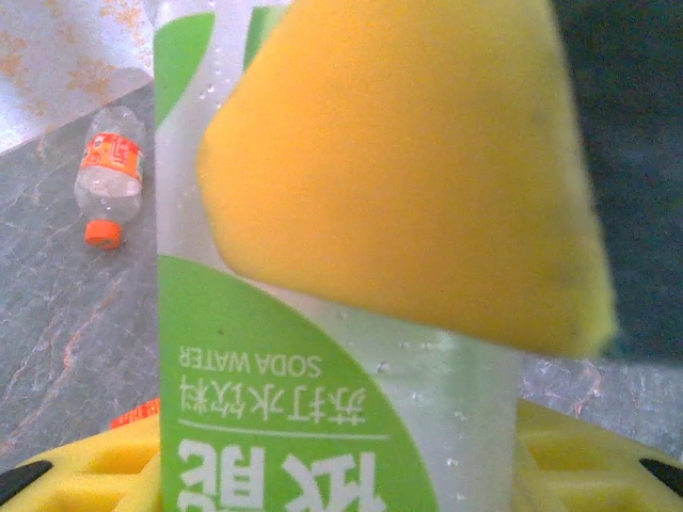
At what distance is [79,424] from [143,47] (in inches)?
17.59

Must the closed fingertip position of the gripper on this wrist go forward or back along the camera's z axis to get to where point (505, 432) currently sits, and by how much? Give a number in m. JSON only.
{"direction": "back", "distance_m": 0.038}

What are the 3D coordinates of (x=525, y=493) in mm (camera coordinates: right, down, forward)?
(25, 31, 54)

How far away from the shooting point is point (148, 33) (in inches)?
20.57

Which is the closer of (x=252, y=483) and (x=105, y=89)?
(x=252, y=483)

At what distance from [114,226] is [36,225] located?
0.10 metres

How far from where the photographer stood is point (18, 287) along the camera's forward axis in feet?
1.31

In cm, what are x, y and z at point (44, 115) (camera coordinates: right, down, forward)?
(-34.9, -16.9, 49.7)

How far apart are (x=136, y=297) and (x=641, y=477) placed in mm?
415

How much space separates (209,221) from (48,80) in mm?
565

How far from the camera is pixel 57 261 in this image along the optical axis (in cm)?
41.7

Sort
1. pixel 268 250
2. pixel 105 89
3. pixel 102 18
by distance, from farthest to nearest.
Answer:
1. pixel 105 89
2. pixel 102 18
3. pixel 268 250

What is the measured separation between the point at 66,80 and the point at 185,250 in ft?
1.86

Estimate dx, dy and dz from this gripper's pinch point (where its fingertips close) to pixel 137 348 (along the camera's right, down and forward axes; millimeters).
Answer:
(-180, 47, 282)

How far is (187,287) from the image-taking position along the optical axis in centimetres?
5.6

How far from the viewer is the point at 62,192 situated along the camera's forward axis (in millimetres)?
461

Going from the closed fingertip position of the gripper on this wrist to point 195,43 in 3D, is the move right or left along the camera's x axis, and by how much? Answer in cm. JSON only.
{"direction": "left", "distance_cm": 2.0}

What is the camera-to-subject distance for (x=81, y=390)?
0.35 metres

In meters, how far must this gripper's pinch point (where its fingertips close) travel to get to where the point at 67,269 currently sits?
0.42

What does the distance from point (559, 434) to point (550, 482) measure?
1.5 centimetres

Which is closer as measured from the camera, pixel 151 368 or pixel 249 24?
pixel 249 24

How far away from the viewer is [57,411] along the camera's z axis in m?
0.34

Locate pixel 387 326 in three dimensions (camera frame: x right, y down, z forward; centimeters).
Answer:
(0.6, 0.9, 5.2)

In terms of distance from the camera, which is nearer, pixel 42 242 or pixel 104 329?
pixel 104 329

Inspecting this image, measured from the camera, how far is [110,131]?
43.1cm

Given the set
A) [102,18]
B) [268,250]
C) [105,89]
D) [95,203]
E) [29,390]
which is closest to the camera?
[268,250]

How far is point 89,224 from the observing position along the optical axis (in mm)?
402
